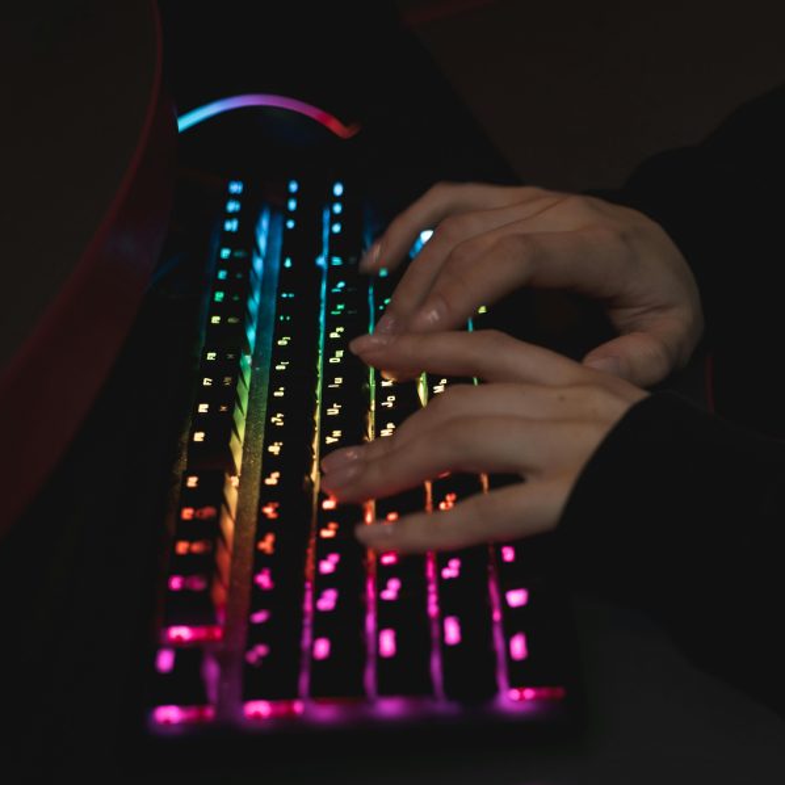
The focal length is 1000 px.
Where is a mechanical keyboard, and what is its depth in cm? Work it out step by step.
Location: (294, 541)
Opposite edges: (230, 177), (382, 726)
Apparent size = √((382 - 230)² + (726 - 177)²) = 570 px
Actual size ≈ 24.0 cm
Depth = focal length · actual size / apparent size = 1000 · 24.0 / 570 = 42.1 cm
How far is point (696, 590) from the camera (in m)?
0.377
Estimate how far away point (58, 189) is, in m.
0.415
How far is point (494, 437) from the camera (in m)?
0.412
